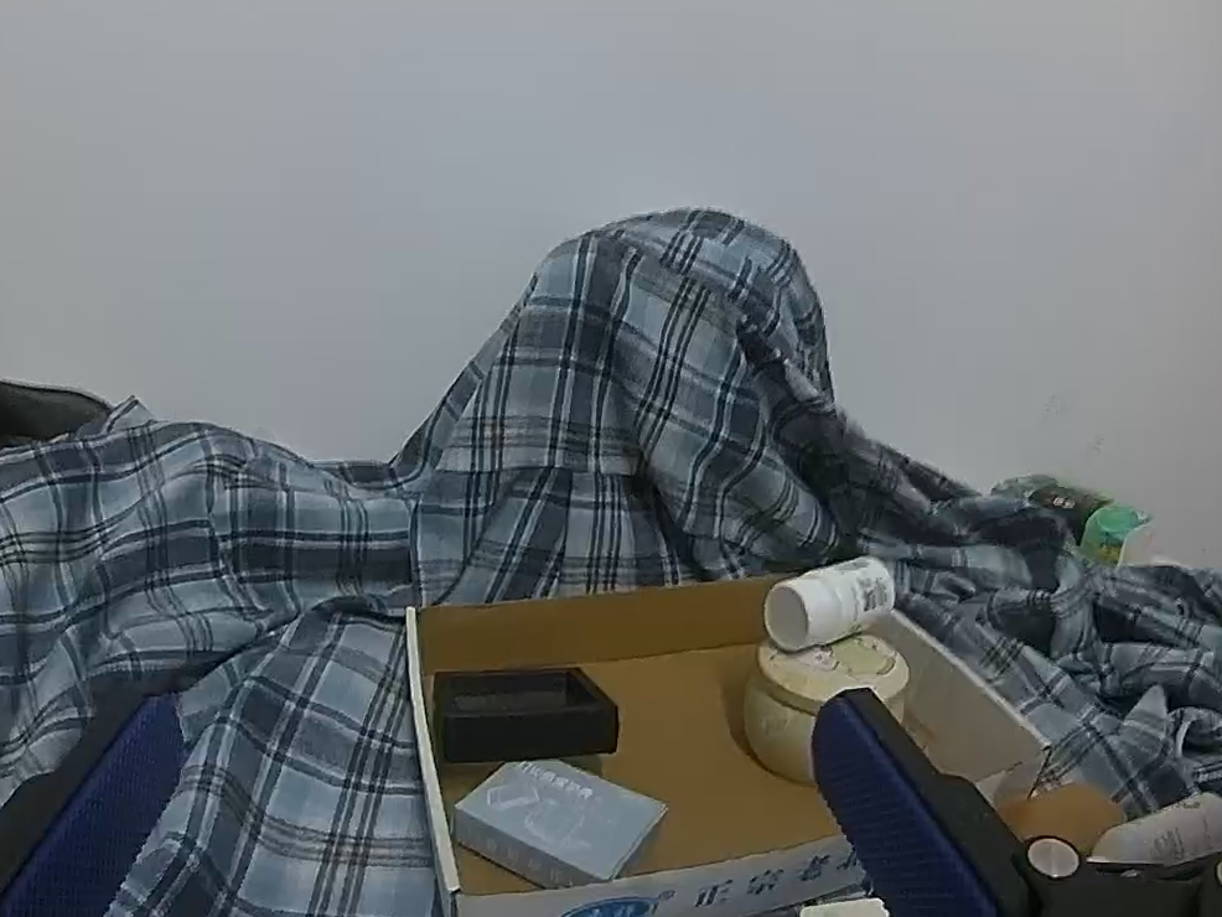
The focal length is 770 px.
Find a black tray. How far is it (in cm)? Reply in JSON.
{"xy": [526, 711], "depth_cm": 27.9}
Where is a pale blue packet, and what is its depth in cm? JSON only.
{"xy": [559, 820], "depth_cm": 24.5}
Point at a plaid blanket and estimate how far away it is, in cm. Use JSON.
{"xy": [30, 579], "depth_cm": 31.8}
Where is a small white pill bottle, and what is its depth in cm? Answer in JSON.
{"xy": [829, 604], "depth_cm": 29.0}
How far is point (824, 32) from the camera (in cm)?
47.6
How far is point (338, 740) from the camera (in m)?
0.30
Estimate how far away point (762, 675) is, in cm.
29.7
